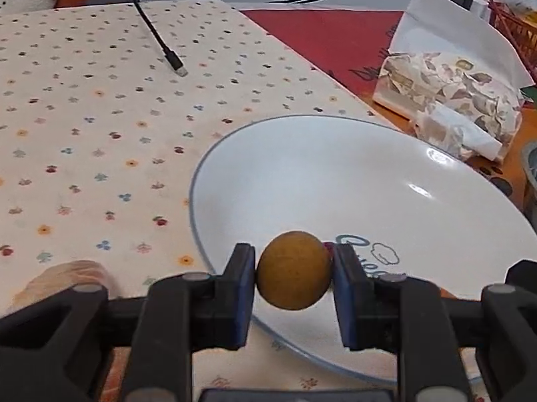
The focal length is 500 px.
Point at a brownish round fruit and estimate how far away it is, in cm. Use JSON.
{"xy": [293, 269], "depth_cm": 14.3}
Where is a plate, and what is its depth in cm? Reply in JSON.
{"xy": [363, 185], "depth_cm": 32.9}
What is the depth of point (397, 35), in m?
0.449
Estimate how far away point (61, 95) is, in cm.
34.9
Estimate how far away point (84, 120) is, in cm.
33.5
